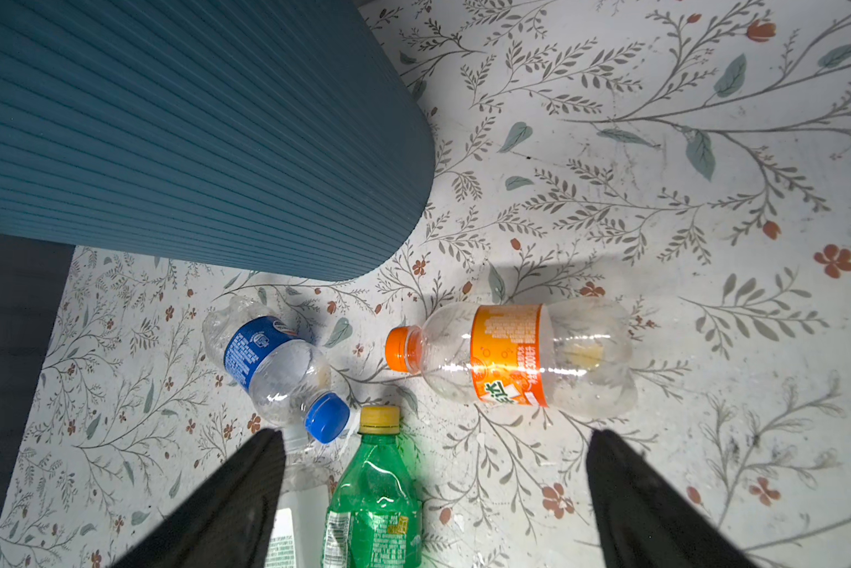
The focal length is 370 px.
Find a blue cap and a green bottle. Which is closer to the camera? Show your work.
Blue cap: pixel (328, 414), depth ~ 27.8 cm
Green bottle: pixel (372, 546), depth ~ 25.1 cm
Depths: 25.1 < 27.8
Closer to the camera: green bottle
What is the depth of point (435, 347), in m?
0.237
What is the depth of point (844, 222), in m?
0.210
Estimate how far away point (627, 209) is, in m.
0.261
